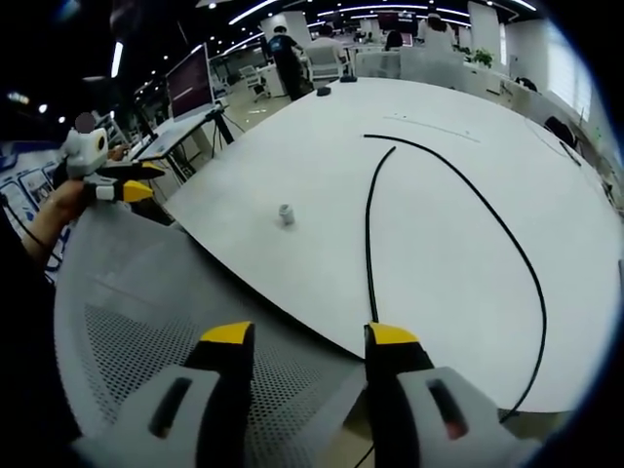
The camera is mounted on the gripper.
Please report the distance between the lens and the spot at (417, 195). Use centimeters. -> 30.9 centimeters
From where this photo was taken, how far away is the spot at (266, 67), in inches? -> 108.8 inches
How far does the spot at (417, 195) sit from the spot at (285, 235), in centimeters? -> 23.0 centimeters
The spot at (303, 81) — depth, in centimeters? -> 266.5 centimeters
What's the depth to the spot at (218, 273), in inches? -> 13.0 inches
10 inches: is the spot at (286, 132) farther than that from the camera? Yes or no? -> Yes
